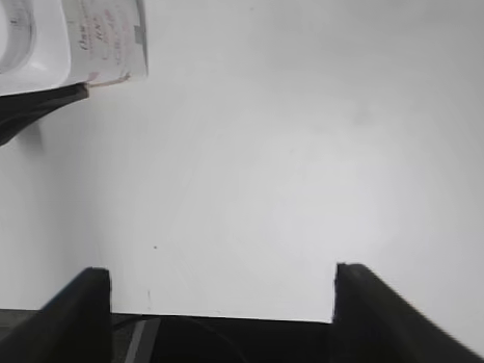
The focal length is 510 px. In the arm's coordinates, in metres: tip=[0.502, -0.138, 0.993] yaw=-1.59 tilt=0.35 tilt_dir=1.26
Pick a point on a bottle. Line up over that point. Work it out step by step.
Bottle: at (28, 28)
Where the gripper would land: (329, 132)
Gap right in the picture ≈ -0.120 m
Gap up in the picture ≈ 0.061 m
Picture right, in the arm's axes = (cos(yaw), sin(yaw)) = (cos(-1.59), sin(-1.59)) = (-0.019, -1.000)
Picture up, in the arm's axes = (-sin(yaw), cos(yaw)) = (1.000, -0.019)
Move = gap right × picture right + gap up × picture up = -0.120 × (-0.019, -1.000) + 0.061 × (1.000, -0.019) = (0.063, 0.119) m
Target = tip + move = (0.502, -0.138) + (0.063, 0.119) = (0.565, -0.019) m
Distance to move = √(0.063² + 0.119²) = 0.135 m
Lined up already (within 0.02 m)? 0.135 ≥ 0.02, so no
